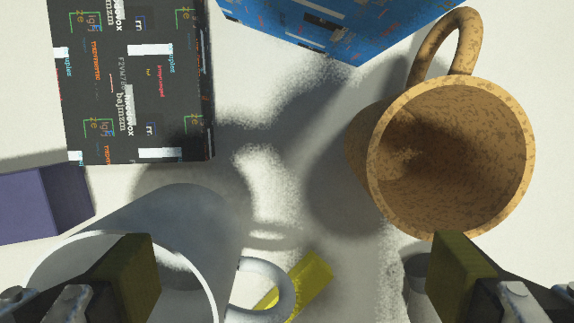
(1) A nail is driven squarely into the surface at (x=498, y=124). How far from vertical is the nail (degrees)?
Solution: 86
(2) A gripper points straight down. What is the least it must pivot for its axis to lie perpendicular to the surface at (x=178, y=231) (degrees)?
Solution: 90
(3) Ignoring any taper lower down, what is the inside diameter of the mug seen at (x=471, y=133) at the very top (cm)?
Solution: 6.7
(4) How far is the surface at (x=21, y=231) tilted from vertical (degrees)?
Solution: 90
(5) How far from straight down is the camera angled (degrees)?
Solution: 9
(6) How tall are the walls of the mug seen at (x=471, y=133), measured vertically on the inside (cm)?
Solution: 8.6
